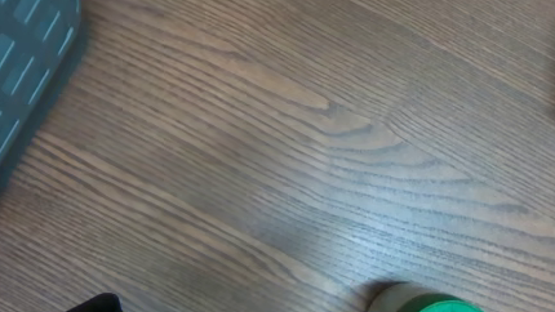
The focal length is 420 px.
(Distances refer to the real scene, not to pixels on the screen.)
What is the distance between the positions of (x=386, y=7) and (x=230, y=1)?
0.426ft

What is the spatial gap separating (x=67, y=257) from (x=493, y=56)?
371mm

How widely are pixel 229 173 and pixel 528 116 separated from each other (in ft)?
0.836

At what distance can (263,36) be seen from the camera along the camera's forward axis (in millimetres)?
345

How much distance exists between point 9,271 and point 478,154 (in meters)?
0.359

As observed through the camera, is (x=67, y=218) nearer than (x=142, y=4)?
Yes

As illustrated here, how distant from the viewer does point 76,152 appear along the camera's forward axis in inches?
12.80

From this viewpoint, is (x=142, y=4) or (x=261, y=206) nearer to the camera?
(x=261, y=206)

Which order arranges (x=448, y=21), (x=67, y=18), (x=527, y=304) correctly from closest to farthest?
1. (x=67, y=18)
2. (x=527, y=304)
3. (x=448, y=21)

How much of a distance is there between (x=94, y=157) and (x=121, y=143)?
0.021 metres

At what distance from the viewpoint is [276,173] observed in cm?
32.4

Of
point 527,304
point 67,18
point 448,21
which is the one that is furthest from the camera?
point 448,21

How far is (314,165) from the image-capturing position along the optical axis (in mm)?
325

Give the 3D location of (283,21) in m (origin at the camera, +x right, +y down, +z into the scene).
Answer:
(0.006, -0.110, 0.348)

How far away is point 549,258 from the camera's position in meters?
0.313

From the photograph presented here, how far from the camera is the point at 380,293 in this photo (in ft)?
1.006

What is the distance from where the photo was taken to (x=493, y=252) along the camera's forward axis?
1.030 ft

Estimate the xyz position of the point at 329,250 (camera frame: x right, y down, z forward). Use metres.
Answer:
(0.040, 0.072, 0.313)

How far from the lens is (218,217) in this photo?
317 millimetres

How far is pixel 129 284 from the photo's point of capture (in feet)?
1.010

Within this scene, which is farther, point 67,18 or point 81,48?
point 81,48

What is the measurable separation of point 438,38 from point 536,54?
9.1 cm

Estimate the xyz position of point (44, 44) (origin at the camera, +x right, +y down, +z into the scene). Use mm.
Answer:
(-137, -66, 271)
